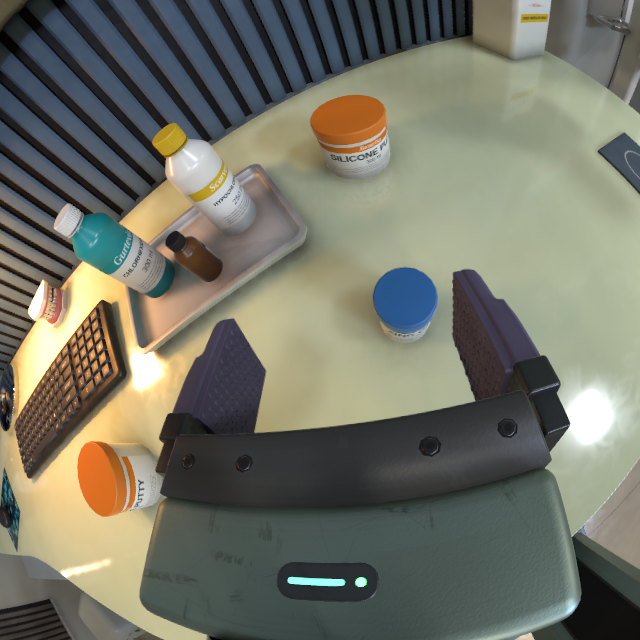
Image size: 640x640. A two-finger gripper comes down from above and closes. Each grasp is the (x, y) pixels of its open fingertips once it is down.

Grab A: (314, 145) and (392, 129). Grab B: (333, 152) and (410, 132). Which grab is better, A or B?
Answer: A

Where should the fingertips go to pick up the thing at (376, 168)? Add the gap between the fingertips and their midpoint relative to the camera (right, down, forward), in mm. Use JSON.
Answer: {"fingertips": [[314, 143], [391, 127]], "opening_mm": 90, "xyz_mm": [37, -211, 292]}

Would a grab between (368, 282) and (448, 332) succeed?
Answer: Yes

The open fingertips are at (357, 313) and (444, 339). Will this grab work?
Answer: Yes

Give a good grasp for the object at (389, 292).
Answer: [[362, 310], [447, 311]]

